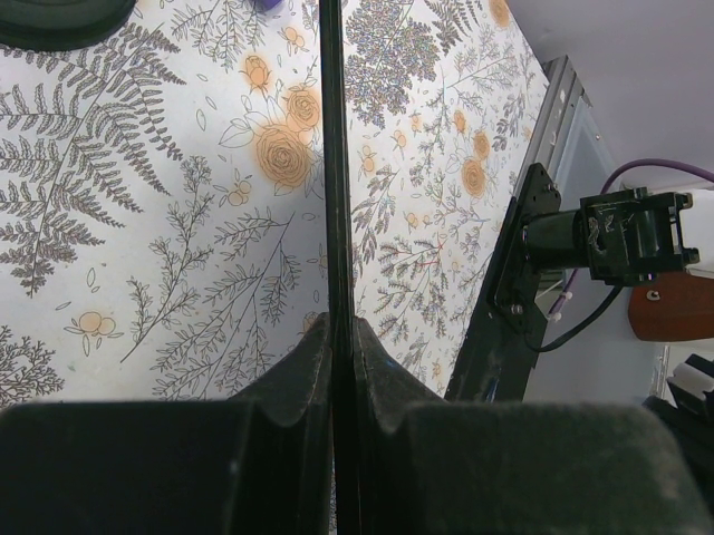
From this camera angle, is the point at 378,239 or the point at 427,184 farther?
the point at 427,184

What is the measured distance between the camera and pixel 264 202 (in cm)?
28.0

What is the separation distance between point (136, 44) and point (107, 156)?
0.067 meters

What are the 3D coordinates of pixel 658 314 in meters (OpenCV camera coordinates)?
(0.472, 0.066, 0.657)

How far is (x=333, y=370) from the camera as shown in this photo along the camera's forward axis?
0.104 metres

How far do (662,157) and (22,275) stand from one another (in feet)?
2.605

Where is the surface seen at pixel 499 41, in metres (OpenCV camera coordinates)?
(0.169, -0.257, 0.485)

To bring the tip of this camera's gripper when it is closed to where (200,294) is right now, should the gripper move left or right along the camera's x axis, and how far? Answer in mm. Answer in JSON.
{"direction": "left", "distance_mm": 83}

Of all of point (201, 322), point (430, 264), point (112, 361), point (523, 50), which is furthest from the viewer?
point (523, 50)

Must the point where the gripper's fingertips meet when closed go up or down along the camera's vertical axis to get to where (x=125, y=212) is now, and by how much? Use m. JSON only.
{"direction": "up", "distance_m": 0.049}

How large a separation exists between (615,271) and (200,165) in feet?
1.163

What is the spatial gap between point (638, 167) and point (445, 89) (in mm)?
441

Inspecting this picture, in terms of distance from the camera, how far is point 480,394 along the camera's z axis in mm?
417

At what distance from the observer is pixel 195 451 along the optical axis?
0.032 m

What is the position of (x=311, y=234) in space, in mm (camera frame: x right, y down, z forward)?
(-25, -25, 302)

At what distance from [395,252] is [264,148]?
5.23 inches

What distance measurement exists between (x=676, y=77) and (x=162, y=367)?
68.3cm

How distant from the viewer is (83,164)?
215mm

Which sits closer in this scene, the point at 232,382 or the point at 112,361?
the point at 112,361

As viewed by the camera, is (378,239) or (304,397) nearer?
(304,397)

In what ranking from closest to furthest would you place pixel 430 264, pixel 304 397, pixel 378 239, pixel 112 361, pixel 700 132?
1. pixel 304 397
2. pixel 112 361
3. pixel 378 239
4. pixel 430 264
5. pixel 700 132

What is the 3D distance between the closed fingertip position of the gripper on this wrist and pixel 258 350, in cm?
13.5

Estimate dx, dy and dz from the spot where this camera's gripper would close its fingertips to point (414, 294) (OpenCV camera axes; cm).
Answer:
(5.7, 0.1, 21.6)

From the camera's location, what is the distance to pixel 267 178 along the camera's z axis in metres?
0.282

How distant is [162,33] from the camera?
0.244 meters

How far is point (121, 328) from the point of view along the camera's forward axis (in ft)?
0.725

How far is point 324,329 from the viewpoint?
12.5cm
